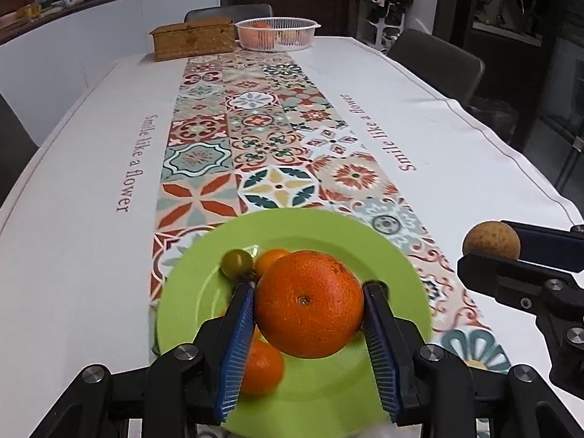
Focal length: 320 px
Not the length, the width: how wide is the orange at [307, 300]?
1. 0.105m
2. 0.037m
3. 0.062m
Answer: 2.
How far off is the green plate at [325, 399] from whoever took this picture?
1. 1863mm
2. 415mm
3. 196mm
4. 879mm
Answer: 3.
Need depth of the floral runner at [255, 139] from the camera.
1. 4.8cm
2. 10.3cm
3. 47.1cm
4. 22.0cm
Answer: 3.
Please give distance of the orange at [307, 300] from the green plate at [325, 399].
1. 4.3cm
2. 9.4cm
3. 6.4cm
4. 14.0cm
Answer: 4.
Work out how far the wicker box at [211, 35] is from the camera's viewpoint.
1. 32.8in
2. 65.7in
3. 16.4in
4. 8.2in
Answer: 1.
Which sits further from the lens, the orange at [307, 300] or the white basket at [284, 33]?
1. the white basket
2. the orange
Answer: 1.
